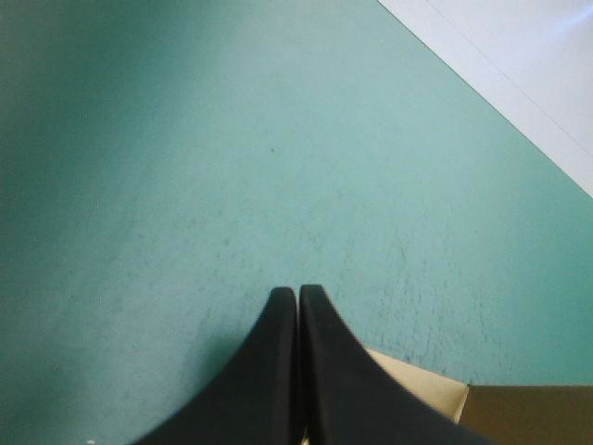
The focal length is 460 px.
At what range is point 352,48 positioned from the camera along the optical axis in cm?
46.2

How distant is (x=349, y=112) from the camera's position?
42.6 centimetres

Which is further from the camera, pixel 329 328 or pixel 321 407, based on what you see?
pixel 329 328

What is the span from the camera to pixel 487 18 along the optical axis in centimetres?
53.9

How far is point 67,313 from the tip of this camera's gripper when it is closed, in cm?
17.0

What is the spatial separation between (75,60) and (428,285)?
1.065ft

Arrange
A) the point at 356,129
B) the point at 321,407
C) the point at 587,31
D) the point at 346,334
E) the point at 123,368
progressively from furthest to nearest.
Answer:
the point at 587,31
the point at 356,129
the point at 123,368
the point at 346,334
the point at 321,407

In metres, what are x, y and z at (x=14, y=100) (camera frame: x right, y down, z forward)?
(-0.156, -0.056, 0.260)

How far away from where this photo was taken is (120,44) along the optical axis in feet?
1.021

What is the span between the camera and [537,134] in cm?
63.8

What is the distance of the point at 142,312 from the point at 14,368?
6.4 cm

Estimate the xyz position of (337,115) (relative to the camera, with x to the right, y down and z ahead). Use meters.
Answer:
(0.041, -0.076, 0.414)

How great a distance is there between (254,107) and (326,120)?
7.4cm

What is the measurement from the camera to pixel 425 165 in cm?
46.7

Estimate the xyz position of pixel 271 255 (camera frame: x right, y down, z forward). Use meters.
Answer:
(-0.015, 0.039, 0.323)

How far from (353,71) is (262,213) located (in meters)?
0.198

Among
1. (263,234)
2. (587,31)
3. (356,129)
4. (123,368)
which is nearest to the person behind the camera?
(123,368)

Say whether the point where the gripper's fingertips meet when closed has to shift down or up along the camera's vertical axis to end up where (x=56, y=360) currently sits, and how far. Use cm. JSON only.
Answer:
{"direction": "down", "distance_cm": 4.8}

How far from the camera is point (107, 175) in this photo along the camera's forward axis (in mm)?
275

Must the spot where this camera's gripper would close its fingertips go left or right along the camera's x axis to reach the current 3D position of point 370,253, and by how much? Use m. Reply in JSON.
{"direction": "right", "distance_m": 0.062}

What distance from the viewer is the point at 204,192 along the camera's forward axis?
1.013ft

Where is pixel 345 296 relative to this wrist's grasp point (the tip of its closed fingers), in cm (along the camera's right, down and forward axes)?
(3.8, 4.2, 22.8)

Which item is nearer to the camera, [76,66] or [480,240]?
[76,66]

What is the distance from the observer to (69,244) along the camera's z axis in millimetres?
251

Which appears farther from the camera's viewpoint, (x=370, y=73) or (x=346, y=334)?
(x=370, y=73)

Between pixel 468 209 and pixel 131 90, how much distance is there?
0.351 meters

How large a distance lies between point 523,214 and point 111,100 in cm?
46.8
